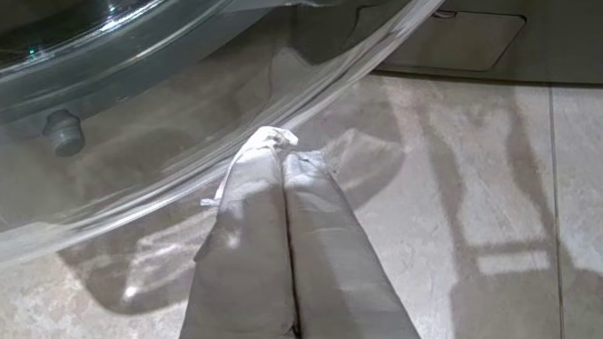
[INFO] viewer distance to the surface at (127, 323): 63.7 centimetres
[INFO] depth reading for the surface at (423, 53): 70.0 centimetres
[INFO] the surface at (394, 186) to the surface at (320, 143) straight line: 10.2 centimetres
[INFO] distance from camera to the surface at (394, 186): 71.3 centimetres
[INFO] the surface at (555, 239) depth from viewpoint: 70.4 centimetres
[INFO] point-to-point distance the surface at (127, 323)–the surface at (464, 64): 48.7 centimetres
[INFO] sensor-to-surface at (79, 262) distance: 65.7 centimetres
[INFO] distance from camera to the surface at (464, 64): 72.1 centimetres
